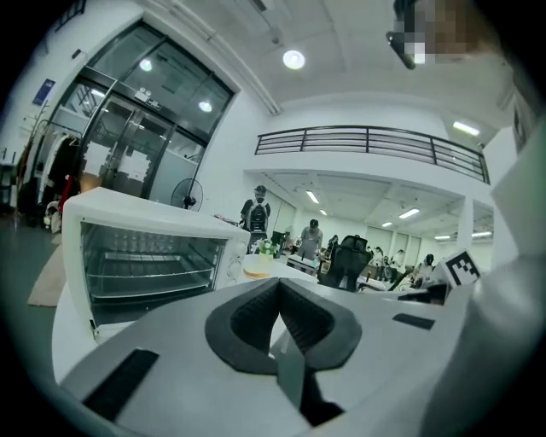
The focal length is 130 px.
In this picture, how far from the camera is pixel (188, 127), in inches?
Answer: 87.0 in
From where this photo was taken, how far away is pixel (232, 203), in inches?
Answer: 137.2 in
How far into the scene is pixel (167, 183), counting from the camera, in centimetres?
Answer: 221.5 cm
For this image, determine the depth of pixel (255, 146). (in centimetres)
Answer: 371.7 cm
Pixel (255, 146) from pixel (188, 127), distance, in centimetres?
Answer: 200.6 cm
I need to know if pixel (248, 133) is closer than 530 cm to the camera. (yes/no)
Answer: yes
